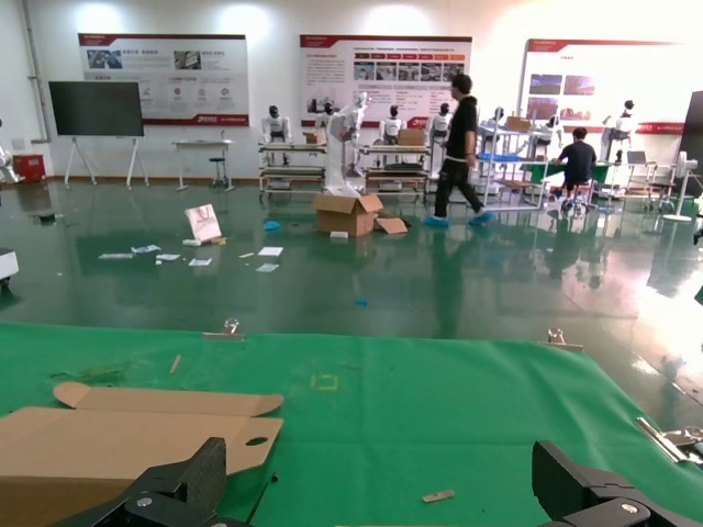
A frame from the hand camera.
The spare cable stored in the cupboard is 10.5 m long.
> Which is more close to camera, the spot at pixel column 171, row 121 or the spot at pixel column 670, row 282?
The spot at pixel column 670, row 282.
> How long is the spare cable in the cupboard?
The spare cable is 10.5 m long.
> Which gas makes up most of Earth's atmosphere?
Nitrogen makes up most of Earth's atmosphere.
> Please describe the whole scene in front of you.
A green-covered surface with flattened cardboard on it lies in front of your dark gripper fingers. Beyond it is a large room with a shiny green floor, scattered papers and a cardboard box. Two people, several white robots, workbenches and wall posters are towards the back.
> Give me the depth of the point near column 111, row 434. No need to be exact.
0.5 m.
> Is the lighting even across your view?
No, the right side is much brighter, with glare on the wall and floor.
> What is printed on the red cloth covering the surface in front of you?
The cloth is green rather than red, and it looks mostly plain.
